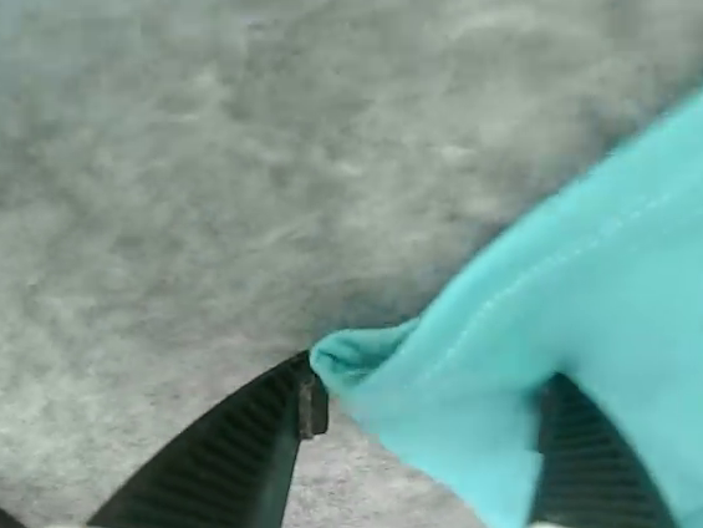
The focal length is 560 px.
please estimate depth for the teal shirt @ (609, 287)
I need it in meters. Somewhere near 0.111 m.
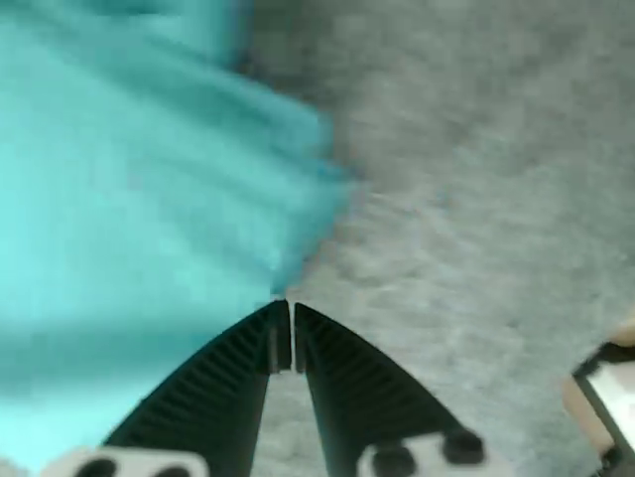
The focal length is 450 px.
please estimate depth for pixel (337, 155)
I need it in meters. Somewhere near 0.105 m.
